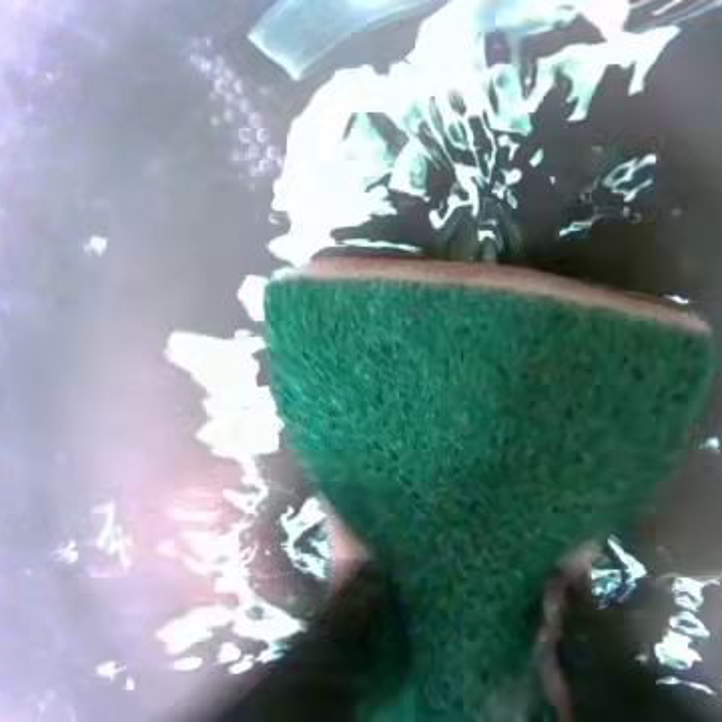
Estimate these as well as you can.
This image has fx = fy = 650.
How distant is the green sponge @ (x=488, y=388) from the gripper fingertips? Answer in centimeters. 3.3 centimeters.
